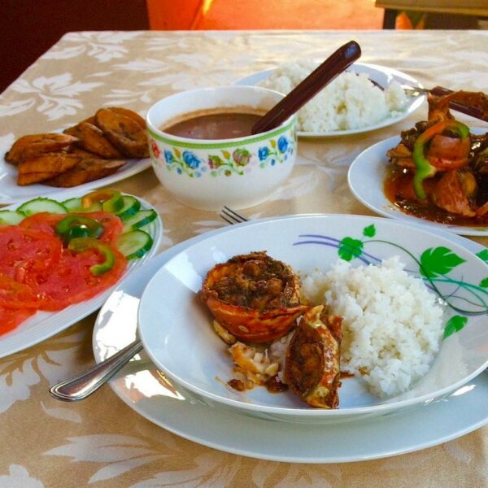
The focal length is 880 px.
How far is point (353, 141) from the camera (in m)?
0.99
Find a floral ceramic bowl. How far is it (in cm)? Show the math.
Pixel: (220, 158)
Endpoints: (149, 141), (294, 159)
Size in pixels = sqrt((294 - 149)**2 + (159 - 141)**2) = 146 px
Actual size ~ 13.8 cm
Distance from the camera = focal length * actual size / size in pixels = 880 * 13.8 / 146 = 83.2 cm
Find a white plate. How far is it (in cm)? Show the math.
Pixel: (374, 76)
Endpoints: (234, 84), (424, 97)
Size in pixels = sqrt((424 - 234)**2 + (97 - 84)**2) = 190 px
Actual size ~ 24.1 cm
Distance from the camera = focal length * actual size / size in pixels = 880 * 24.1 / 190 = 111.6 cm
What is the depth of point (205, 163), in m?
0.82
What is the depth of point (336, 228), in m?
0.74
